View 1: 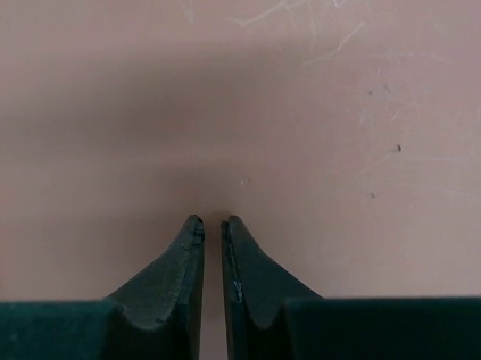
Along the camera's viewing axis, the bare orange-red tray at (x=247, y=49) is 13.6 centimetres out.
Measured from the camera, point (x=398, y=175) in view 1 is 14.3 centimetres away.
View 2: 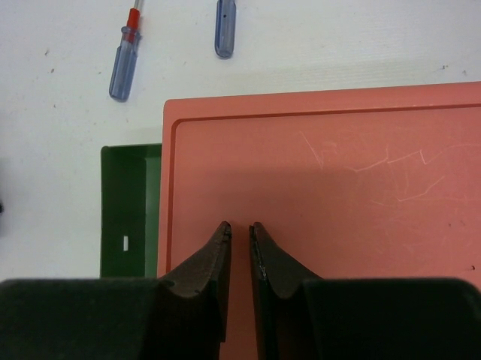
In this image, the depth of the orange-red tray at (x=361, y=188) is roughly 13.9 centimetres.
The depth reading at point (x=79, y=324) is 3.1 centimetres.
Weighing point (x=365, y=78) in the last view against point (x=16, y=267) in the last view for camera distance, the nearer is point (x=365, y=78) in the last view.
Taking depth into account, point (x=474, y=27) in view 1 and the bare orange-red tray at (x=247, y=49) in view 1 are 6.8 centimetres apart.
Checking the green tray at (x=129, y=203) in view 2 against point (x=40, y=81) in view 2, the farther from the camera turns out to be point (x=40, y=81) in view 2.
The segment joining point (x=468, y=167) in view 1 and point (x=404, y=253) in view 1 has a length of 3.4 centimetres.
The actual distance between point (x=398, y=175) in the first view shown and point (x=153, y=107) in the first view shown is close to 8.1 centimetres.
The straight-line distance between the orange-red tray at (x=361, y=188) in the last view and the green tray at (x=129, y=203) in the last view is 23.0 centimetres.
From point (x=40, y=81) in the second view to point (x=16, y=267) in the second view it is 23.0 centimetres.
